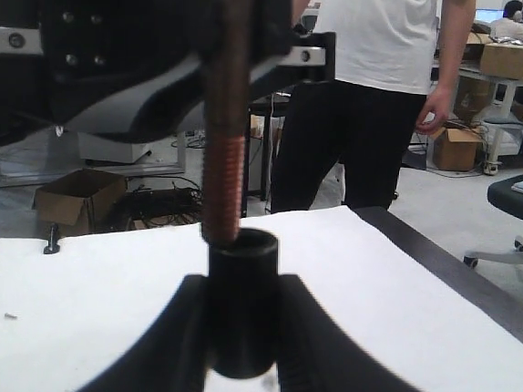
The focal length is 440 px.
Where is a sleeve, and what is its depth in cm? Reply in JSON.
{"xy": [241, 300], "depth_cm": 10.4}
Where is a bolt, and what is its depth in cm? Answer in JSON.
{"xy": [225, 159], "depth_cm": 10.0}
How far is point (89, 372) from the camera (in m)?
0.46
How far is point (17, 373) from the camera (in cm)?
45.1
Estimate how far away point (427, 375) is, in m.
0.46
